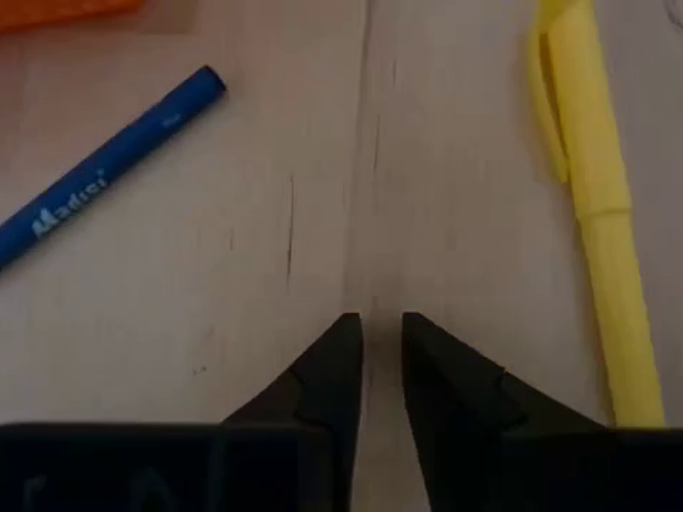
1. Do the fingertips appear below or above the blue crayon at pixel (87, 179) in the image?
below
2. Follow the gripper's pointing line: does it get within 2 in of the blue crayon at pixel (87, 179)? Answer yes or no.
no
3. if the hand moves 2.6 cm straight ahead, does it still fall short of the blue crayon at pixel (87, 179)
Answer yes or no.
no
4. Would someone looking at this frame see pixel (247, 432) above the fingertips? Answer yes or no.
no
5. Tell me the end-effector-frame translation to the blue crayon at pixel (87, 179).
2.8 in left, then 1.4 in up, then 0.5 in forward
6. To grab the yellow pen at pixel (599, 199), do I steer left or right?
right
